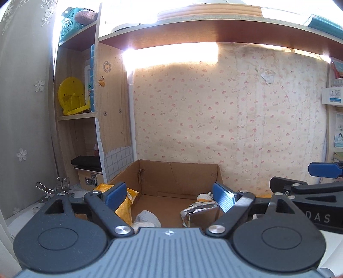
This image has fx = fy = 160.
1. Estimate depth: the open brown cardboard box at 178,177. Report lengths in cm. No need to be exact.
approx. 42 cm
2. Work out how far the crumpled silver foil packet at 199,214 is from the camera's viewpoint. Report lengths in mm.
approx. 273 mm
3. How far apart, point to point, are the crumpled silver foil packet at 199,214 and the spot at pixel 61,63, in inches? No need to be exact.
approx. 23 in
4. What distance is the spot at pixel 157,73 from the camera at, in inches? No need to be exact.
approx. 16 in
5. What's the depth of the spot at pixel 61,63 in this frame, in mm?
approx. 384 mm
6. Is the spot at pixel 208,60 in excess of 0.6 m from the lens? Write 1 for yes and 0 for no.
0
